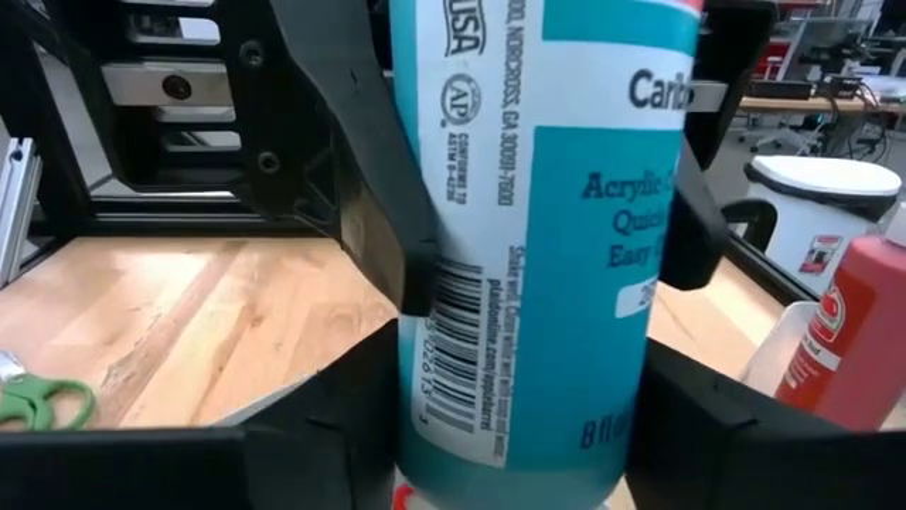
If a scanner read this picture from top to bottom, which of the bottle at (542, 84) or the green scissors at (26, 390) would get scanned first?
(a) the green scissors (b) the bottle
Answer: b
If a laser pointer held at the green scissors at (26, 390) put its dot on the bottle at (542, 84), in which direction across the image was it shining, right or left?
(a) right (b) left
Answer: a
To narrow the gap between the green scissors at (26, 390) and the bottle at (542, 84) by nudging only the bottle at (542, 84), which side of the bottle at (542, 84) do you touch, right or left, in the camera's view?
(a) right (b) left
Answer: a
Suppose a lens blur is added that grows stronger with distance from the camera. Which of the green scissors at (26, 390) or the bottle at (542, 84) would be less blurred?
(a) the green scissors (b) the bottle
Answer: b
